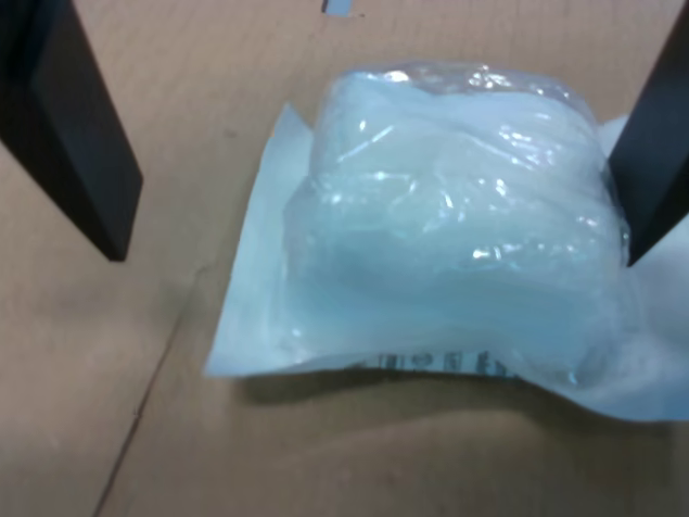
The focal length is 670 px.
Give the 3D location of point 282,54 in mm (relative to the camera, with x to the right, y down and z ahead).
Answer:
(-17, -54, 180)

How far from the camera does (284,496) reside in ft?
0.354

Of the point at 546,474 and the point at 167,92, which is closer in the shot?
the point at 546,474

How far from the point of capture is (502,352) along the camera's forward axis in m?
0.110

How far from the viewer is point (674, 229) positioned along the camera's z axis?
125 mm

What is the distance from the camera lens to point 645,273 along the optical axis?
0.120 meters

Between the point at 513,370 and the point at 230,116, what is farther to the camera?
the point at 230,116

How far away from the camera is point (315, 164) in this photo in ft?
0.364

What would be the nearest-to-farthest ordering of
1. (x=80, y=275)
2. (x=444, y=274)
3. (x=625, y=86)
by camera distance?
(x=444, y=274)
(x=80, y=275)
(x=625, y=86)

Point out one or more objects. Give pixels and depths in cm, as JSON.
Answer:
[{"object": "cardboard", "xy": [73, 367], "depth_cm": 12.5}]

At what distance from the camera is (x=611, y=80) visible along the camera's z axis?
0.164 m

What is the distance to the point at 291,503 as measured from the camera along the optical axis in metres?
0.107

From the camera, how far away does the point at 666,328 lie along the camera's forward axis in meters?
0.114

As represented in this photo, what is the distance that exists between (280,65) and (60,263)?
76mm

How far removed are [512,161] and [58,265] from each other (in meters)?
0.094

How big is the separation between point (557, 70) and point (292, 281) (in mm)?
98

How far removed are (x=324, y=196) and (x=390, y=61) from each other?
0.274 feet

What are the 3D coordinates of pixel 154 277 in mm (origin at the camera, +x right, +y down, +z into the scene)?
(-39, 4, 137)
